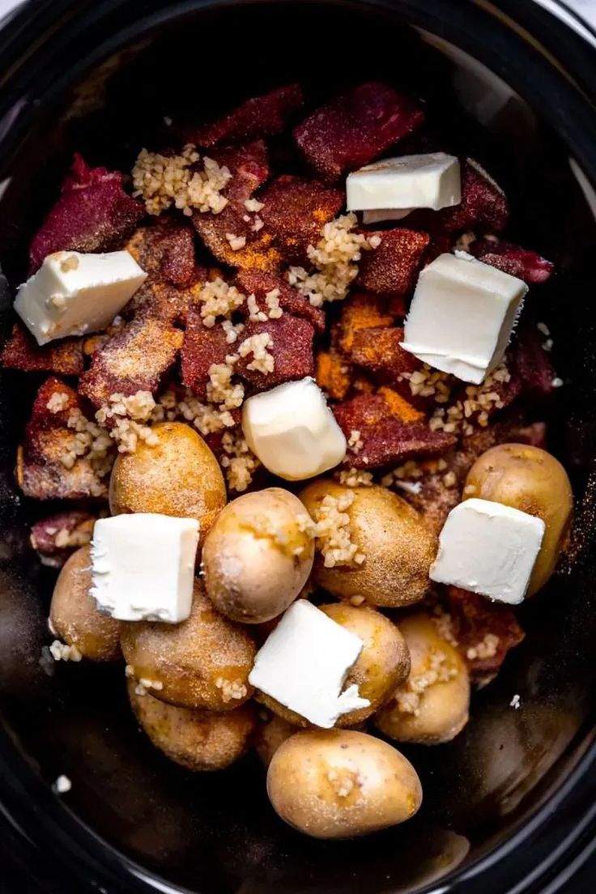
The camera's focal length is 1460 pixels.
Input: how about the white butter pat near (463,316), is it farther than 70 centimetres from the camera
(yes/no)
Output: no
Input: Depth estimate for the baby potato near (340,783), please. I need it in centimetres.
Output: 47.1 centimetres or so.
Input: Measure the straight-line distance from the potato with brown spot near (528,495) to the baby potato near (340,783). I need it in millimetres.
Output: Roughly 115 millimetres.
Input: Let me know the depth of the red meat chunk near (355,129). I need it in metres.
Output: It's about 0.497 metres away.
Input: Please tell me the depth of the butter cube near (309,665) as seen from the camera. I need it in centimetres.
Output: About 47.9 centimetres.
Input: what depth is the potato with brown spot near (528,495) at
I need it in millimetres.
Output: I'd estimate 495 millimetres.
